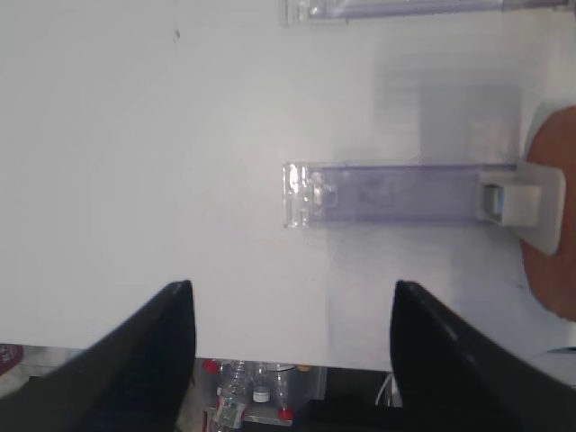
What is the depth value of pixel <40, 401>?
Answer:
About 6.5 cm from the camera.
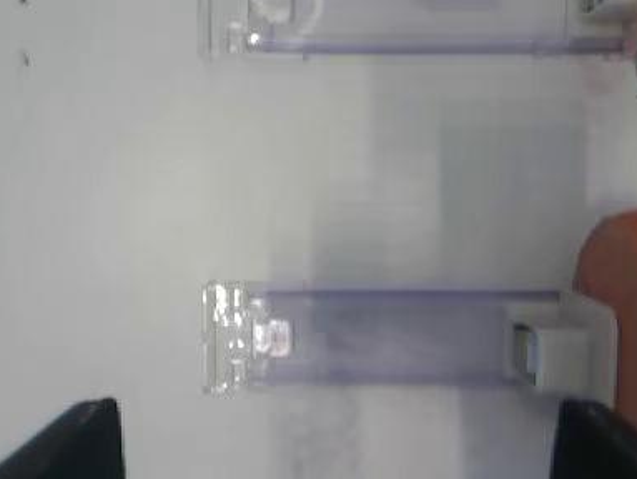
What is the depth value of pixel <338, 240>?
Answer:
About 29.3 cm from the camera.
